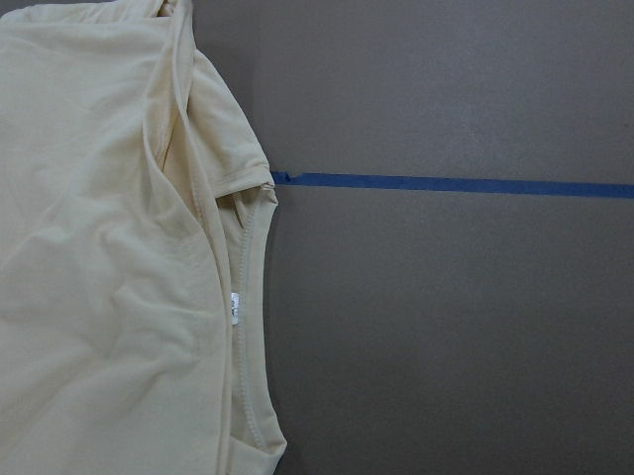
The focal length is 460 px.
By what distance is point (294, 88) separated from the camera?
13.91 inches

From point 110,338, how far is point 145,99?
180mm

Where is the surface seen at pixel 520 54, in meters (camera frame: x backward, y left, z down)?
(-0.348, -0.154, -0.138)

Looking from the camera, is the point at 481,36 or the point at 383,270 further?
the point at 481,36

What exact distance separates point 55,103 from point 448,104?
30.7 centimetres

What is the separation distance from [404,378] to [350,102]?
0.201 m

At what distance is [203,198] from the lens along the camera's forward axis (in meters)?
0.310

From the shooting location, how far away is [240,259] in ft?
0.996

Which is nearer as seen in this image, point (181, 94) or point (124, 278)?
point (124, 278)

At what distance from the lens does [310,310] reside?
0.288 meters

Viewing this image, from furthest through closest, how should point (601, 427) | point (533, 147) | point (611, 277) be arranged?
1. point (533, 147)
2. point (611, 277)
3. point (601, 427)

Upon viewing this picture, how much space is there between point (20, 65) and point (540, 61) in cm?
42.0

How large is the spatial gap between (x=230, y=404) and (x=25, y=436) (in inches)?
4.83

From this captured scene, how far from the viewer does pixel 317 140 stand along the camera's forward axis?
1.097 feet

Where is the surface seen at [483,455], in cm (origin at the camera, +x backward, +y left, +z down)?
(-25.0, -9.1, 12.0)

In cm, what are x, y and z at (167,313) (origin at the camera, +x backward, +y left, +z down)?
(-28.5, 9.3, 4.8)

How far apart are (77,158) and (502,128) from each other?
0.314 meters

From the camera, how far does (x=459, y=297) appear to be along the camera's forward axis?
284mm

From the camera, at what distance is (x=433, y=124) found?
1.087 feet

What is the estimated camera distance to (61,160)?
0.346 m

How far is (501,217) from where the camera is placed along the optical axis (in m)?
0.301

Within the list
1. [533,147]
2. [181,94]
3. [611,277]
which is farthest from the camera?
[181,94]
